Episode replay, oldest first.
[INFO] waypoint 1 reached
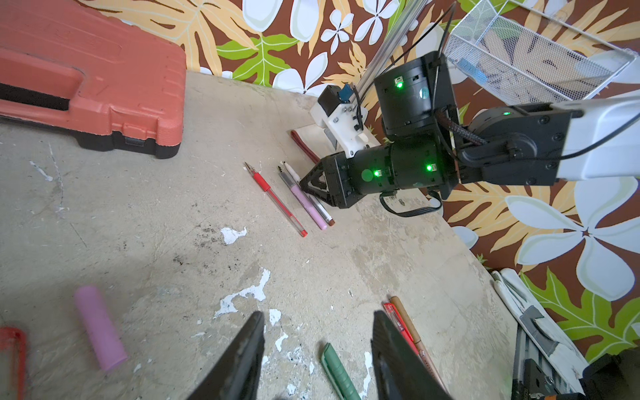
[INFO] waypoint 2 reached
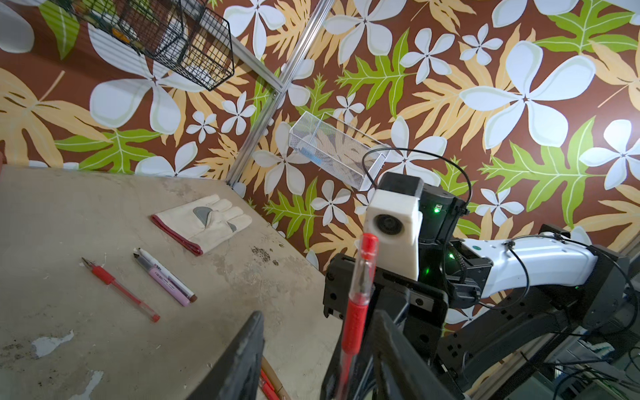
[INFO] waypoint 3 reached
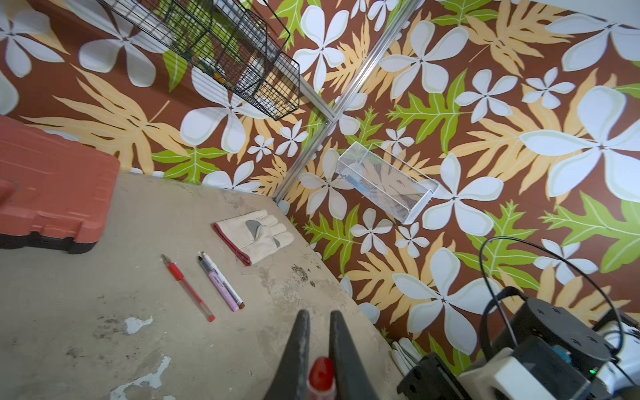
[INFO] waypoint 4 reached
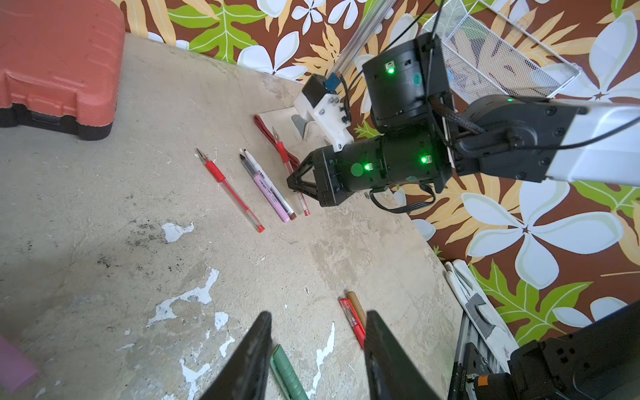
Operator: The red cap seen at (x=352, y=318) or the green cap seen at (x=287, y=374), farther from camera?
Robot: red cap
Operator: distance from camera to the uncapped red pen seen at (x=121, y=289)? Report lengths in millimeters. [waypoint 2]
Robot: 316
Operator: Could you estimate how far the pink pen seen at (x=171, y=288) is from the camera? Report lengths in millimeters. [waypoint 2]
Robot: 359
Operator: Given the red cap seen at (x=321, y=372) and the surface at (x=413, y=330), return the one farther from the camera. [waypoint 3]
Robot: surface at (x=413, y=330)
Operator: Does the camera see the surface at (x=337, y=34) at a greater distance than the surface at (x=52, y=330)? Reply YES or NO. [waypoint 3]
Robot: YES
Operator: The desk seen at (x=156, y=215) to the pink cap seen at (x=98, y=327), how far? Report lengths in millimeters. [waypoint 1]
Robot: 103
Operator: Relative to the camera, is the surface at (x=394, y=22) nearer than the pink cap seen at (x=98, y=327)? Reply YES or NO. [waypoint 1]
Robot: NO
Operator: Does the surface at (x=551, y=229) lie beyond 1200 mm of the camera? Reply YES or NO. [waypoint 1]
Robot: NO
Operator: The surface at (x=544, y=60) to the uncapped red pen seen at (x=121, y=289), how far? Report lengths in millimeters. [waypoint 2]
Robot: 981
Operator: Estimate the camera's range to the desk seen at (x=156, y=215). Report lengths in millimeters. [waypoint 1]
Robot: 232
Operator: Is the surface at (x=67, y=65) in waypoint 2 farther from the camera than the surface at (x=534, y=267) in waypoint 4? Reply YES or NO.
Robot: NO
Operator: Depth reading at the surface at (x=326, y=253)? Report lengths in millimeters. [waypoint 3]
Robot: 849
